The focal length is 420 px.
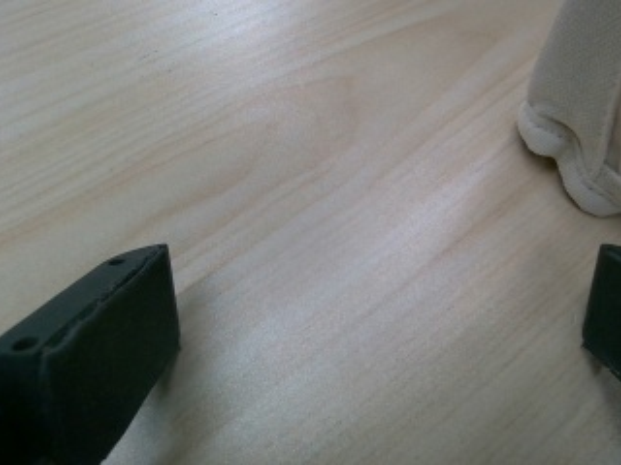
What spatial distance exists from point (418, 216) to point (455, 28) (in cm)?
7.7

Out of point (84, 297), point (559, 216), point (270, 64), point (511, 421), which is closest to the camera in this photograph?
point (84, 297)

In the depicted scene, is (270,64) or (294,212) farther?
(270,64)

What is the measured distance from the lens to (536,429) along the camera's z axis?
0.087 metres

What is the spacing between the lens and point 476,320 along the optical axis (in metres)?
0.098

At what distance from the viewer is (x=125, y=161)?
0.411ft

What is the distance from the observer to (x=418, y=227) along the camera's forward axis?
110 millimetres

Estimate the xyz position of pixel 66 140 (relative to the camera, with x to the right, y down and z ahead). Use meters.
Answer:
(-0.072, -0.028, 0.130)

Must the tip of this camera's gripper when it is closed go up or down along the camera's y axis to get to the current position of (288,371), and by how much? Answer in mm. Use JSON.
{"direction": "down", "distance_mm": 24}

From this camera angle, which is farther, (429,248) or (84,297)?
(429,248)

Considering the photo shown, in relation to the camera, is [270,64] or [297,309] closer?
[297,309]

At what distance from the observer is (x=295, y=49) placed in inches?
5.61

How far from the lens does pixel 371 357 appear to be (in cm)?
9.6

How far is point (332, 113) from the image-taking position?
0.129 meters

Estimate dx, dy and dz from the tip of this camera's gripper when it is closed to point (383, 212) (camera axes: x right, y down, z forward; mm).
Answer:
(3, -13, 0)

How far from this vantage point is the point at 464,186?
11.5cm

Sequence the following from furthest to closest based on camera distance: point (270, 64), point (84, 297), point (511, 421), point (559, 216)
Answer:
point (270, 64) → point (559, 216) → point (511, 421) → point (84, 297)

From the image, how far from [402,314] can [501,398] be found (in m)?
0.028

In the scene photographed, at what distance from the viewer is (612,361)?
76mm

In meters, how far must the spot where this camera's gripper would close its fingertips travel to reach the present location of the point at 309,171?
0.031

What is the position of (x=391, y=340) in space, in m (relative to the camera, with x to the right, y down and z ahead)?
(0.019, 0.025, 0.098)

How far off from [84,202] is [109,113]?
0.032m

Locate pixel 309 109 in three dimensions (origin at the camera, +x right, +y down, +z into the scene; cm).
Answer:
(0.0, -3.8, 13.0)

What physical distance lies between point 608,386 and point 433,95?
3.63 inches

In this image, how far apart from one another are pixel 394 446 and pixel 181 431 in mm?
46

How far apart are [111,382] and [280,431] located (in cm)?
3.9

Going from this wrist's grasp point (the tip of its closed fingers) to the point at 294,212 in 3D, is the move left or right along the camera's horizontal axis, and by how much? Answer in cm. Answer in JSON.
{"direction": "left", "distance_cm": 2.1}
